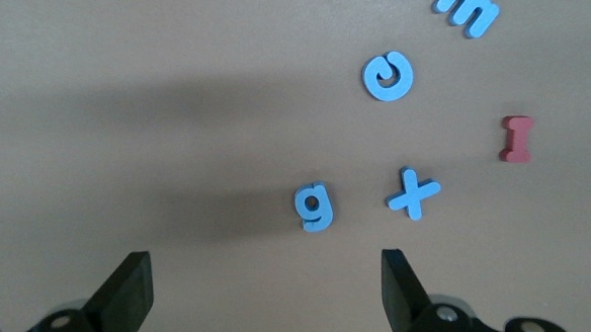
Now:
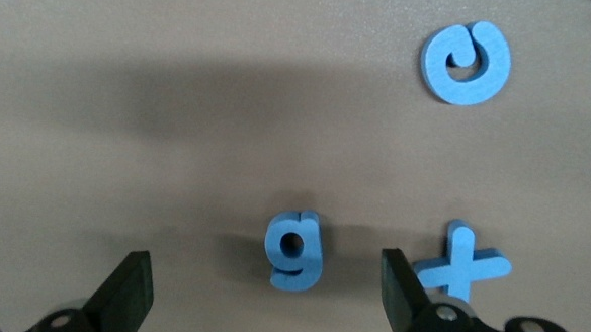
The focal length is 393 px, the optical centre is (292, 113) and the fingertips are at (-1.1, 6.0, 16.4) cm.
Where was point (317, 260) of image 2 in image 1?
[328, 209]
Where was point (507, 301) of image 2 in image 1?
[443, 206]
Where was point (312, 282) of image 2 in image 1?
[328, 223]
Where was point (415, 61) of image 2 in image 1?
[359, 80]
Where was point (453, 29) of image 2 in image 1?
[377, 59]
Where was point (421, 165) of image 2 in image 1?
[377, 139]
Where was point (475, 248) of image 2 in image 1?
[418, 180]
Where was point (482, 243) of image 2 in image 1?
[421, 176]
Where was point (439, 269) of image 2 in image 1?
[400, 197]
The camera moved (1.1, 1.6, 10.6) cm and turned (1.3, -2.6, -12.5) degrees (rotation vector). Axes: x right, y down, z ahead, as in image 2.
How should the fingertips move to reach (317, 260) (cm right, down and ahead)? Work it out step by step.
In image 1: (328, 209)
Lens distortion: small
With the camera's turn undone = (328, 209) rotated by (-1.3, 2.6, 12.5) degrees = (323, 226)
Parallax in y = 226 − 260 = -34 px
Pixels from centre = 226 − 113 = 113 px
Depth = (focal length × move down − pixels from centre × move ahead) ÷ parallax = (393 × 1.6 − 113 × 10.6) ÷ (-34) = (628.8 − 1197.8) ÷ (-34) = -569 ÷ (-34) = 16.7 cm
Right of the camera = (x − centre x) × depth ÷ focal length = (317 − 292) × 16.7 ÷ 393 = 1.1 cm
Down from the camera = (y − centre y) × depth ÷ focal length = (260 − 113) × 16.7 ÷ 393 = 6.2 cm
From the fingertips = (right, down, depth) − fingertips = (1.1, 6.2, 16.7) − (-1.1, 6.0, 16.4) = (2.2, 0.2, 0.3) cm
Is that point where the fingertips would close? maybe
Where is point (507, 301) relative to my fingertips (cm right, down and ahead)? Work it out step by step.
In image 1: (443, 206)
Lens distortion: small
With the camera's turn undone = (443, 206) rotated by (-1.3, 2.6, 12.5) degrees = (439, 250)
Parallax in x = 439 − 507 = -68 px
Pixels from centre = 439 − 292 = 147 px
Depth = (focal length × move right − pixels from centre × move ahead) ÷ parallax = (393 × 1.1 − 147 × 10.6) ÷ (-68) = (432.3 − 1558.2) ÷ (-68) = -1125.9 ÷ (-68) = 16.6 cm
Right of the camera = (x − centre x) × depth ÷ focal length = (507 − 292) × 16.6 ÷ 393 = 9.1 cm
Down from the camera = (y − centre y) × depth ÷ focal length = (301 − 113) × 16.6 ÷ 393 = 7.9 cm
From the fingertips = (right, down, depth) − fingertips = (9.1, 7.9, 16.6) − (-1.1, 6.0, 16.4) = (10.2, 1.9, 0.2) cm
Is that point where the fingertips would close? no
